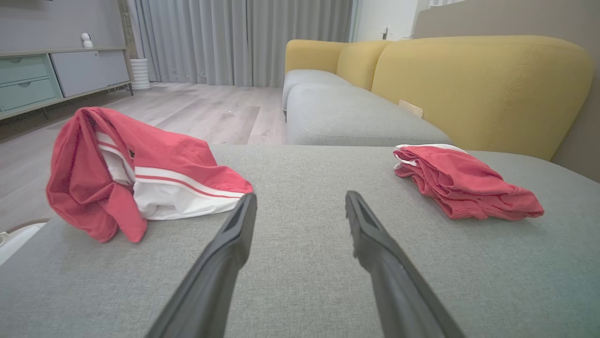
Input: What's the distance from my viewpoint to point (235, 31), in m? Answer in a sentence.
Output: The range from the camera to point (235, 31) is 3.314 m.
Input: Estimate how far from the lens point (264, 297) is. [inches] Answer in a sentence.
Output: Relative to the camera, point (264, 297) sits at a depth of 8.4 in.
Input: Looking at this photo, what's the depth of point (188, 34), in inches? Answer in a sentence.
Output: The camera sees point (188, 34) at a depth of 129.6 in.
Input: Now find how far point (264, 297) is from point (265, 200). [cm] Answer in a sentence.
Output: The actual distance between point (265, 200) and point (264, 297) is close to 13.6 cm.
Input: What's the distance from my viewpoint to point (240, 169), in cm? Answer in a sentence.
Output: Seen from the camera, point (240, 169) lies at a depth of 40.1 cm.
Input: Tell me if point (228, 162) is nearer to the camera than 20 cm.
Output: No
